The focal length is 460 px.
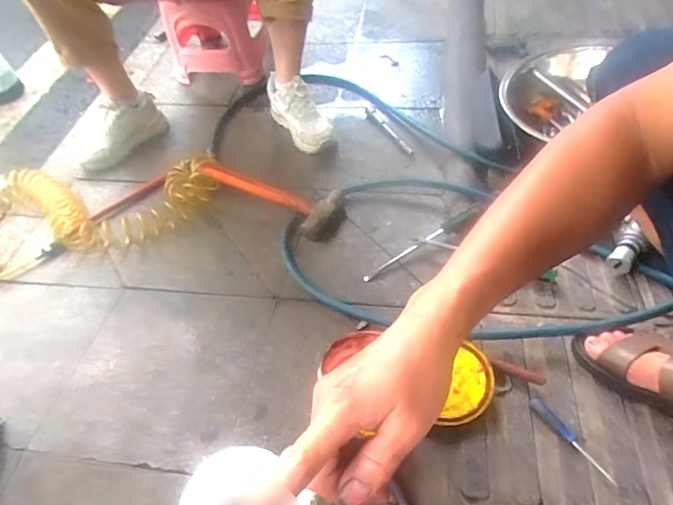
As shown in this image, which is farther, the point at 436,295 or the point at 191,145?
the point at 191,145

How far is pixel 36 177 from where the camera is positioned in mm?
1030

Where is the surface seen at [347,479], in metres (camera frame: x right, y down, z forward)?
(0.006, 0.134, 0.273)

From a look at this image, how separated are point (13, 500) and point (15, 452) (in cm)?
6.4

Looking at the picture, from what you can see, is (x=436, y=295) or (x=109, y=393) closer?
(x=436, y=295)

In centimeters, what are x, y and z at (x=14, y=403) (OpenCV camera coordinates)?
(-50.1, 23.6, 73.3)

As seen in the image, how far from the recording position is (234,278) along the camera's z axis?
858 mm

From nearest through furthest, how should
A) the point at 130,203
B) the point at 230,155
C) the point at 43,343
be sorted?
1. the point at 43,343
2. the point at 130,203
3. the point at 230,155

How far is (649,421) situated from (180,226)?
2.755ft

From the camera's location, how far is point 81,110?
1.292 m

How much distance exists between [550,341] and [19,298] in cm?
93.8

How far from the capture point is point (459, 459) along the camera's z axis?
0.579 meters

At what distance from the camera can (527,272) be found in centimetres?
34.1

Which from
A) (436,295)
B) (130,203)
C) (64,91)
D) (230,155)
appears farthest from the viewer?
(64,91)

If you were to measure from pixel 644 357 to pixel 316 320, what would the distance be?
18.43 inches

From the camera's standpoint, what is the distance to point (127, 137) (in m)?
1.102

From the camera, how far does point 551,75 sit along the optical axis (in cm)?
103.3

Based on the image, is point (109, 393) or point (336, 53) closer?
point (109, 393)

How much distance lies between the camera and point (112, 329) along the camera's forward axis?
2.655 ft

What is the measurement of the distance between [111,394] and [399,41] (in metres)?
1.153

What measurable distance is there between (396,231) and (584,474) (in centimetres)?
49.1

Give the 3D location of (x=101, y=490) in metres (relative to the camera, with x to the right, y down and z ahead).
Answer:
(-0.316, 0.320, 0.629)

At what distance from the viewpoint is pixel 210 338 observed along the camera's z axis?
2.545ft
